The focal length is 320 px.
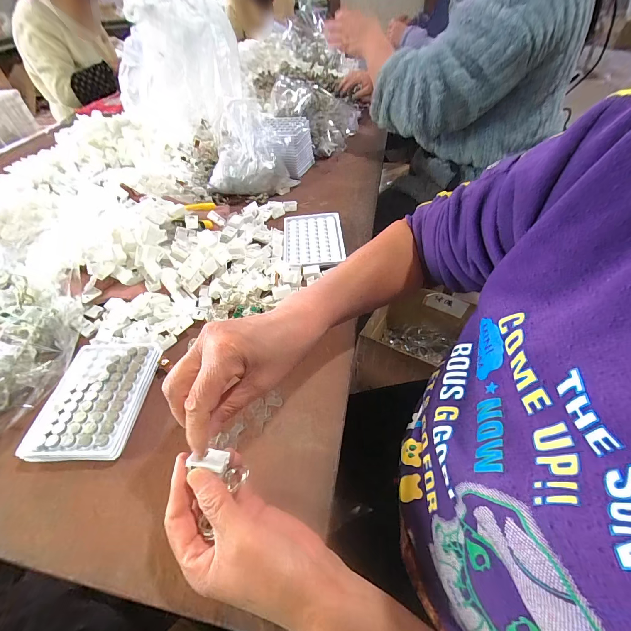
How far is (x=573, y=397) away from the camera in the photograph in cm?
16.4

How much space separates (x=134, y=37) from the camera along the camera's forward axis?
66.0cm

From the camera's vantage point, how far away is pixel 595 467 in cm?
15.7

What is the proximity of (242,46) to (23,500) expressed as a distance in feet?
4.535

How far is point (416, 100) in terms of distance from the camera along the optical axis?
26.23 inches

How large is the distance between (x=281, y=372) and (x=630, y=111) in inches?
10.48

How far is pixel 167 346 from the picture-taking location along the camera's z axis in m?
0.399

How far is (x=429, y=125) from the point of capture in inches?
27.75

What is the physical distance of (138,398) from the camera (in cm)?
34.6

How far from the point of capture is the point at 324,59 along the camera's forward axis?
1255mm

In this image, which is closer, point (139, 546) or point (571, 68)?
point (139, 546)

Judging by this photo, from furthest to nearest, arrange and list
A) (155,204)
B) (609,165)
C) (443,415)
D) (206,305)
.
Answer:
(155,204) → (206,305) → (443,415) → (609,165)

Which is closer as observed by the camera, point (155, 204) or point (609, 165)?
point (609, 165)

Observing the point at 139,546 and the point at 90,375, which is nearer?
the point at 139,546

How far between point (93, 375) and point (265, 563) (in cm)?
28.7

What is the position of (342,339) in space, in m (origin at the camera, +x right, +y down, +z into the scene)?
(0.033, 0.029, 0.389)

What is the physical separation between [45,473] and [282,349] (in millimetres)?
278

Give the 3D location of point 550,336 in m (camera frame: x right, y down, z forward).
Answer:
(0.136, 0.012, 0.185)

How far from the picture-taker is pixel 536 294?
215 mm

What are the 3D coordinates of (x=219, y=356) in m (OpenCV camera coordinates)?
(-0.064, 0.027, 0.213)

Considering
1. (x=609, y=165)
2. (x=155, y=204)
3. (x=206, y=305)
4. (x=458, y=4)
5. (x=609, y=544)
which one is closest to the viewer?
(x=609, y=544)

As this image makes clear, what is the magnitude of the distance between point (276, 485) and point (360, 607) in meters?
0.105

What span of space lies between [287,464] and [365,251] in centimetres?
22.4
